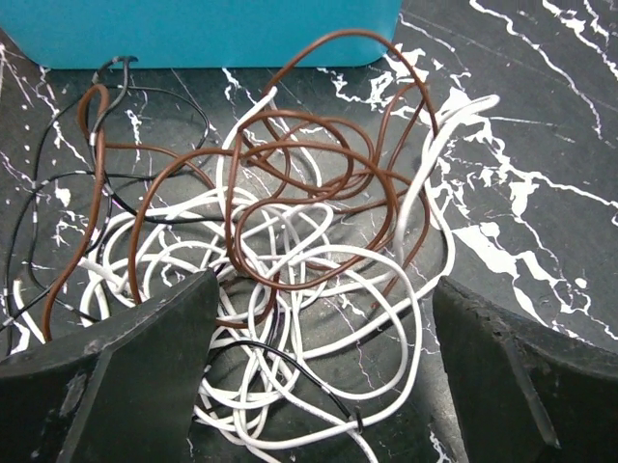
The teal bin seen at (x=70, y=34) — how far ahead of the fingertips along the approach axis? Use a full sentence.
In the gripper's forward direction, the gap from the tips to the teal bin measures 9.7 cm.
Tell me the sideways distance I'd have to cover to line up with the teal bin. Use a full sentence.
Measured left/right from the fingertips, the teal bin sits 10.8 cm left.
